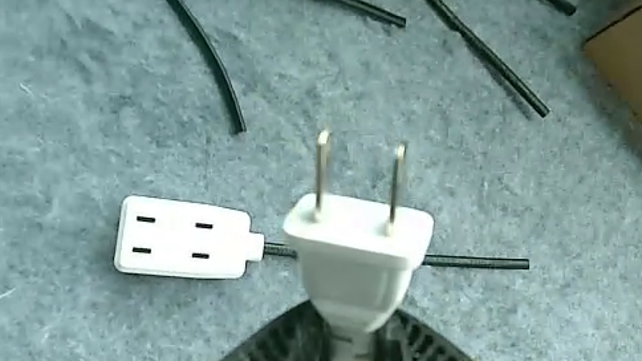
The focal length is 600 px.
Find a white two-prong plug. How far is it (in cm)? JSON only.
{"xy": [354, 238], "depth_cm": 9.7}
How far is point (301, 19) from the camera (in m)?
0.282
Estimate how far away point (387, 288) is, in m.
0.101
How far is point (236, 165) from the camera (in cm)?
26.3
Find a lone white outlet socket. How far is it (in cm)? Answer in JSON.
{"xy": [190, 238], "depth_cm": 23.5}
